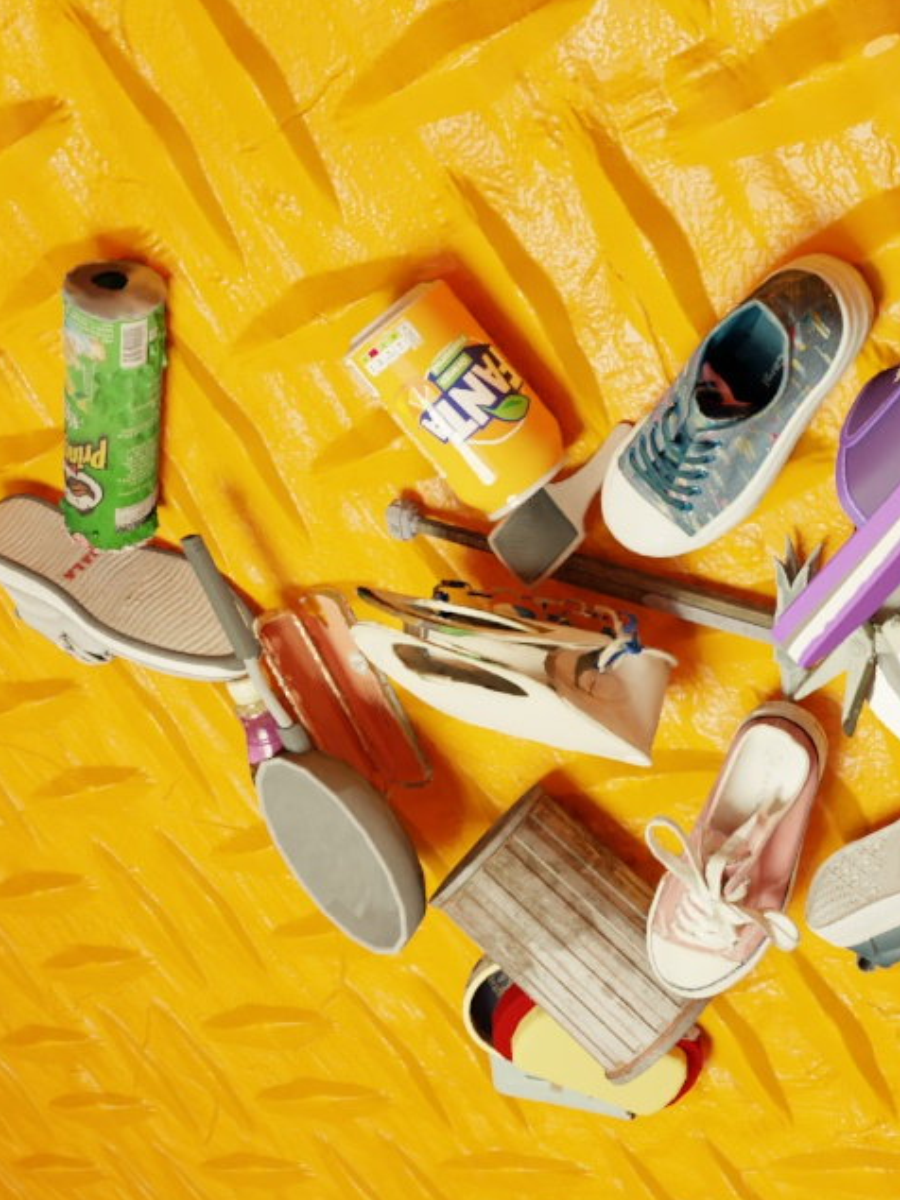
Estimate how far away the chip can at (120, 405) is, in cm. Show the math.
Edges: (114, 260), (112, 551)
Real span across the view ≈ 21.1 cm
Span in pixels = √((114 − 112)² + (551 − 260)²) = 291 px
Focal length ≈ 1730 px
Distance = focal length × real span / span in pixels = 1730 × 21.1 / 291 = 125.4 cm
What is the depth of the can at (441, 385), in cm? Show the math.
Edges: (383, 312), (534, 491)
Real span across the view ≈ 14.7 cm
Span in pixels = √((534 − 383)² + (491 − 312)²) = 234 px
Distance = focal length × real span / span in pixels = 1730 × 14.7 / 234 = 108.7 cm
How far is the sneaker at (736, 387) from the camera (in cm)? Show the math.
Edges: (850, 264), (631, 551)
Real span across the view ≈ 20.7 cm
Span in pixels = √((850 − 631)² + (551 − 264)²) = 361 px
Distance = focal length × real span / span in pixels = 1730 × 20.7 / 361 = 99.2 cm
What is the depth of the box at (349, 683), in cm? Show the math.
Edges: (300, 598), (413, 787)
Real span across the view ≈ 17.0 cm
Span in pixels = √((413 − 300)² + (787 − 598)²) = 220 px
Distance = focal length × real span / span in pixels = 1730 × 17.0 / 220 = 133.7 cm
